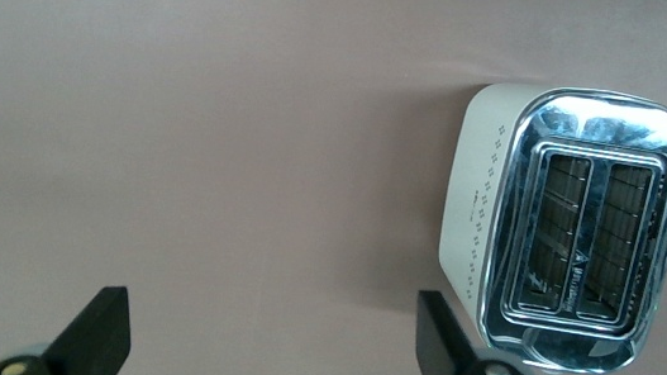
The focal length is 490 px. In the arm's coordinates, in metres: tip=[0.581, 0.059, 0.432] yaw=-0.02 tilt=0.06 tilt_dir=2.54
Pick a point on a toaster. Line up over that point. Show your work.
Toaster: at (560, 227)
Going straight down, the gripper lands at: (313, 141)
Error right in the picture ~ 0.224 m
Error up in the picture ~ -0.062 m
Picture right, in the arm's axes = (cos(yaw), sin(yaw)) = (cos(-0.02), sin(-0.02)) = (1.000, -0.020)
Picture up, in the arm's axes = (-sin(yaw), cos(yaw)) = (0.020, 1.000)
Move = error right * picture right + error up * picture up = 0.224 * (1.000, -0.020) + (-0.062) * (0.020, 1.000) = (0.223, -0.066) m
Goal = tip + move = (0.581, 0.059) + (0.223, -0.066) = (0.804, -0.007) m
Distance to move = sqrt(0.223**2 + (-0.066)**2) = 0.233 m
Lined up already (within 0.02 m)? 0.233 >= 0.02, so no
